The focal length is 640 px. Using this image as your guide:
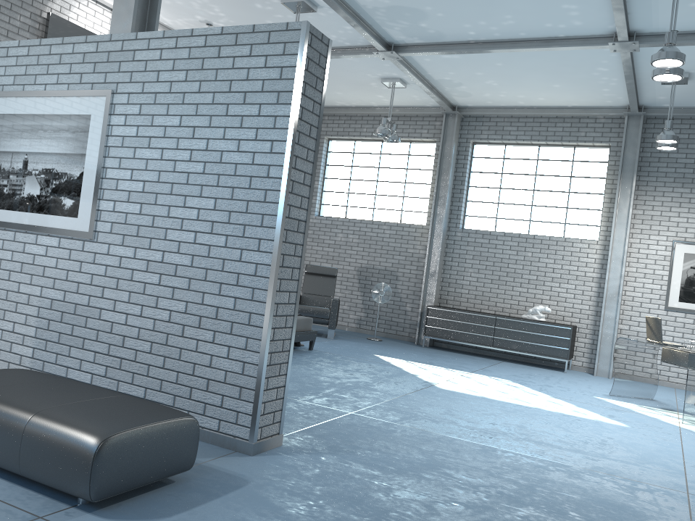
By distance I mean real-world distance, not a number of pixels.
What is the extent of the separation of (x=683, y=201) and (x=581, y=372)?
290cm

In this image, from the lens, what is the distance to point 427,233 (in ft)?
36.0

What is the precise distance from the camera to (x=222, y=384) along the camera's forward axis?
12.4 feet

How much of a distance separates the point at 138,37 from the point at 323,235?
7.75 metres

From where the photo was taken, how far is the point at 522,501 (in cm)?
345

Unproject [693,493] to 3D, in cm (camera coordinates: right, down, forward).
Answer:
(216, 145, 399)

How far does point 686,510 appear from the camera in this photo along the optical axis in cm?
364

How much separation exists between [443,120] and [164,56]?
716 centimetres

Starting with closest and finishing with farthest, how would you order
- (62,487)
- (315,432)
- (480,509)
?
(62,487), (480,509), (315,432)

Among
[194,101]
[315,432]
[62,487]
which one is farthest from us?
[315,432]

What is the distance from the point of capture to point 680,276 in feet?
30.2

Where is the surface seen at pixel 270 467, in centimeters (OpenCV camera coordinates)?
(-42, 112, 350)

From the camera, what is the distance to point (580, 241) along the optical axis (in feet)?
32.4

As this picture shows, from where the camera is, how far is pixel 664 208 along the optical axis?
9.39m

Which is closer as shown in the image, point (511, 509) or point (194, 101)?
point (511, 509)

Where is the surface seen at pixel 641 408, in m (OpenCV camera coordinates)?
(3.22, 1.62, 7.03)

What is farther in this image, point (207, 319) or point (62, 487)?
point (207, 319)

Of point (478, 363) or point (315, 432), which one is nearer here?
point (315, 432)

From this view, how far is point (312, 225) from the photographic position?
1200 cm

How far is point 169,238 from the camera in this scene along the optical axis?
4.03 m

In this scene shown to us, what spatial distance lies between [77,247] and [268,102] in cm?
172

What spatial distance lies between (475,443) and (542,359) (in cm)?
586

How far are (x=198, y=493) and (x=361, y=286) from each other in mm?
8547
